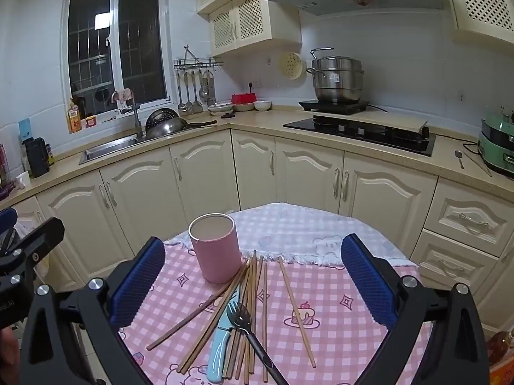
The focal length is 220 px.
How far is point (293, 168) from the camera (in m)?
1.112
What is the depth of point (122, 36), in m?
1.272
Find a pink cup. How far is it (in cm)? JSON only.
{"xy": [209, 245], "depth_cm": 33.0}
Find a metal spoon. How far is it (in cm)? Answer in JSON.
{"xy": [197, 108], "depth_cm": 182.7}
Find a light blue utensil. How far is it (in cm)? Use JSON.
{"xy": [221, 346], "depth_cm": 24.5}
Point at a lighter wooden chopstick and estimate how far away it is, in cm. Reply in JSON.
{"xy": [280, 261], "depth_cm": 40.8}
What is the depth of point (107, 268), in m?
1.078
